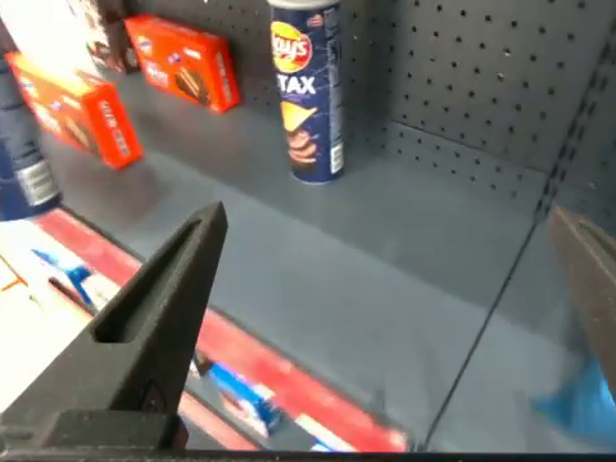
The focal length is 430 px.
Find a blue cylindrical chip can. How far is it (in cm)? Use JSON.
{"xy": [306, 39], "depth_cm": 38.1}
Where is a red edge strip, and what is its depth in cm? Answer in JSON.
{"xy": [303, 397], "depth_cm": 35.1}
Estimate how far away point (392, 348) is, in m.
0.355
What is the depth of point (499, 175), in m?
0.461
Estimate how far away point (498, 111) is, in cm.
42.3
